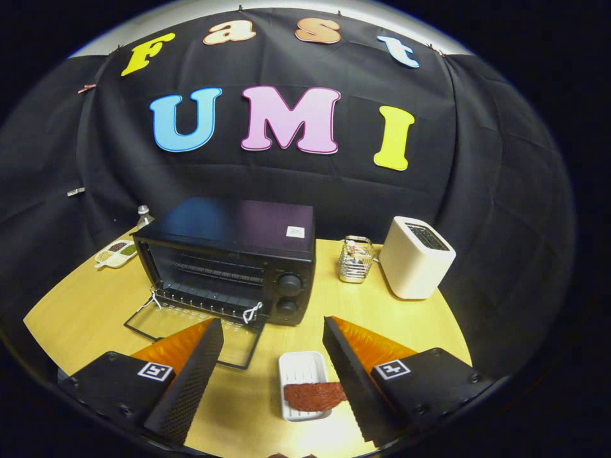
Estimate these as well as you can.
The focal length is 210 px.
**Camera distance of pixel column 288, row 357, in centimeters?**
25.8 centimeters.

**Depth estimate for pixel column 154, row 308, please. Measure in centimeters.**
33.9 centimeters.

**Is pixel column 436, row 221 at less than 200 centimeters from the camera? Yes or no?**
Yes.

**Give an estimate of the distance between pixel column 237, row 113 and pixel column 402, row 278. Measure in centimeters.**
80.4 centimeters.

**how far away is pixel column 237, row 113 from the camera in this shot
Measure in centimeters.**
63.1 centimeters.

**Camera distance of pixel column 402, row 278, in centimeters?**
45.8 centimeters.

